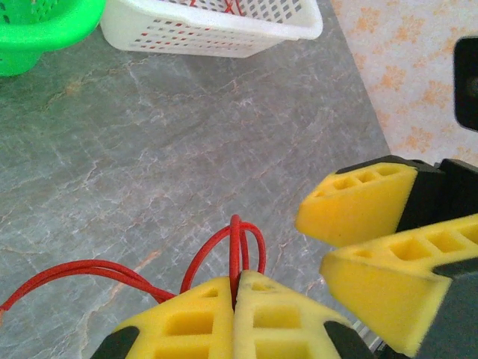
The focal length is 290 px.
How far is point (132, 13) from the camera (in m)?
0.227
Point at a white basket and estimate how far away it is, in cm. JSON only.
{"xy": [148, 26], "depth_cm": 24.7}
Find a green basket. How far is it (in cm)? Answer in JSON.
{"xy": [35, 26], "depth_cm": 16.6}
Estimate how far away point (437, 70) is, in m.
0.566
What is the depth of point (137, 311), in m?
0.246
